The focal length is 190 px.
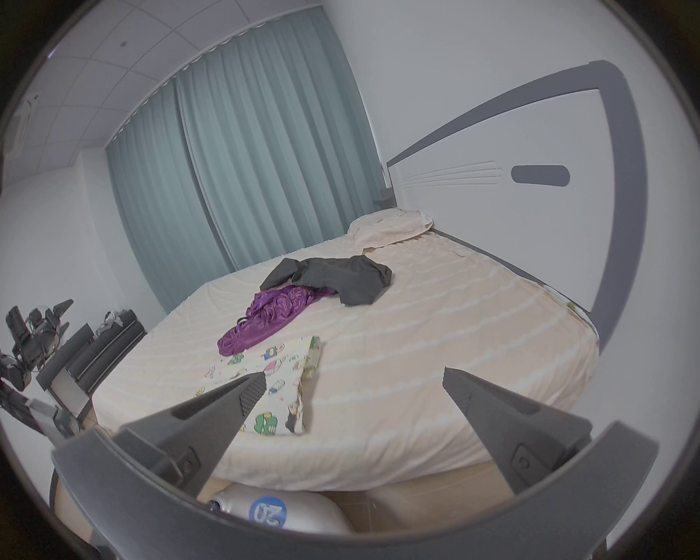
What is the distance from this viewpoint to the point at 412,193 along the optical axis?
103.0 centimetres

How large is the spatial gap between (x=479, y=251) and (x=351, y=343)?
530 millimetres

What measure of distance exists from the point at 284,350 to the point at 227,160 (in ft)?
6.350

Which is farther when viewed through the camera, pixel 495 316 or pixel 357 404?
pixel 495 316

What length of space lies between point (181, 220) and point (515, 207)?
261.7 cm

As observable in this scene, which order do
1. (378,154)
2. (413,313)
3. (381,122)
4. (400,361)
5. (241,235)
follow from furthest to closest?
1. (241,235)
2. (378,154)
3. (381,122)
4. (413,313)
5. (400,361)

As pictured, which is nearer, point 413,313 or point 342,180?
point 413,313

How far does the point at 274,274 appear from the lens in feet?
2.320

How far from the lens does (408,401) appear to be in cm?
26.1

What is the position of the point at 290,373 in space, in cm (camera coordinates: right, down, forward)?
(-11.4, 18.1, 33.7)

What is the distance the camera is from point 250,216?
1662mm

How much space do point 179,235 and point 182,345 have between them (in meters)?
1.772

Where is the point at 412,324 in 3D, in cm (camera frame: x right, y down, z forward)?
(14.3, 10.0, 41.4)

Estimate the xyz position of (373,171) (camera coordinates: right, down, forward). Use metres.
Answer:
(0.224, -1.025, 1.626)

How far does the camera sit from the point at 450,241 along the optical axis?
74.3 cm

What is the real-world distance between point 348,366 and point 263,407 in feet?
0.591

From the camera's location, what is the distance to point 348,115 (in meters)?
1.367

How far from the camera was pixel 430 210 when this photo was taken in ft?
2.856

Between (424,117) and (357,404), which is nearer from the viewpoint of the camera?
(357,404)

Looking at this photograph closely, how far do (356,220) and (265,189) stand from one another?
946mm

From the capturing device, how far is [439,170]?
0.654 meters

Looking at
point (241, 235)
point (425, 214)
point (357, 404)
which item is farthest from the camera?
point (241, 235)

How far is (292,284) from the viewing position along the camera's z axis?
2.269ft
